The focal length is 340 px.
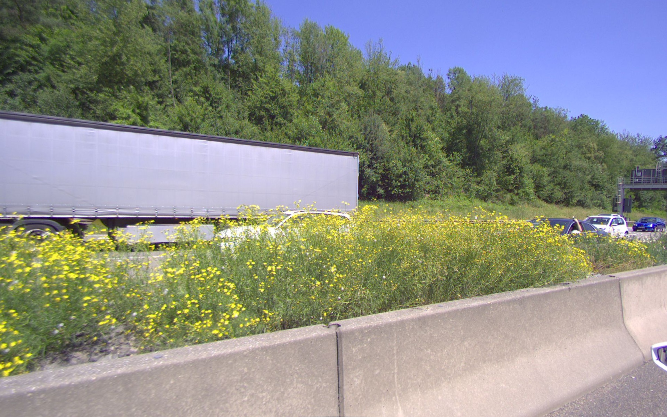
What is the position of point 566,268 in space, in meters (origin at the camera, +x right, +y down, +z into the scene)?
(2.16, 0.52, 3.21)

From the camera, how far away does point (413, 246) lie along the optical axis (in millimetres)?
2820

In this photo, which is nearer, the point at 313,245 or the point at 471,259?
the point at 313,245

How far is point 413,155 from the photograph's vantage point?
3652cm

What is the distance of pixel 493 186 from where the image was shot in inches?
1945

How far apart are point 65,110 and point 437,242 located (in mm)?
27991

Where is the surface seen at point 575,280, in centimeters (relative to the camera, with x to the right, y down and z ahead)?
(230, 64, 329)

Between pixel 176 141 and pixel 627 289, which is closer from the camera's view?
pixel 627 289

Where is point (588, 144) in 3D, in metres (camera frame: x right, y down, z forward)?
(54.76, -13.95, 74.17)

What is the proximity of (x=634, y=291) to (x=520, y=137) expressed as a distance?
200 feet

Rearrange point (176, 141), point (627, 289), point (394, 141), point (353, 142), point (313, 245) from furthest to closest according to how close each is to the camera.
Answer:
point (394, 141)
point (353, 142)
point (176, 141)
point (627, 289)
point (313, 245)

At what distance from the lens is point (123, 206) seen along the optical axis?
36.2 ft

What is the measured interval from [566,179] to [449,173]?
1022 inches

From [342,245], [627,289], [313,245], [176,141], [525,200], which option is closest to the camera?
[342,245]

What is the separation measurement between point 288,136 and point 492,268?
1360 inches

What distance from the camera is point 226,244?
280 cm

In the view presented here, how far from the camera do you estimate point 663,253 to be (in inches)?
257

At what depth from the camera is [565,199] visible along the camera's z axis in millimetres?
61483

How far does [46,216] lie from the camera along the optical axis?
1163 cm

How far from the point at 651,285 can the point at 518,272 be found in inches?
98.5

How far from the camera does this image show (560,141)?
59521 mm

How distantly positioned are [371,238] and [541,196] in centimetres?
7112

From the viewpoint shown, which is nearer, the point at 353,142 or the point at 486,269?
the point at 486,269
